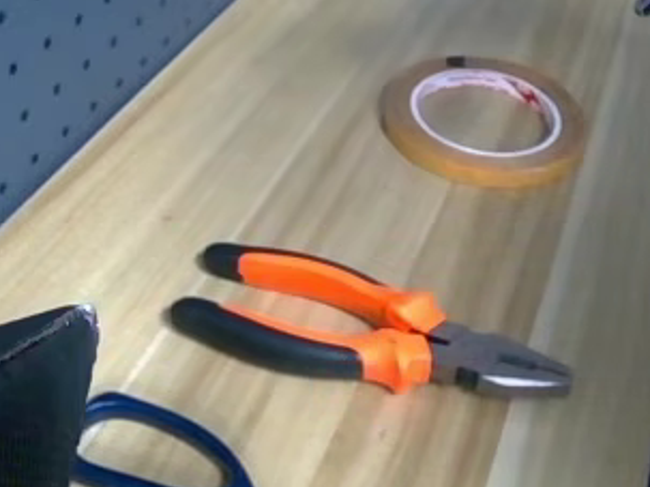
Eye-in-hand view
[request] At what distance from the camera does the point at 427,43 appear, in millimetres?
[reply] 528
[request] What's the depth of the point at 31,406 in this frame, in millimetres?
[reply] 82
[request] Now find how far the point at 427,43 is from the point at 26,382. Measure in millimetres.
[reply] 476
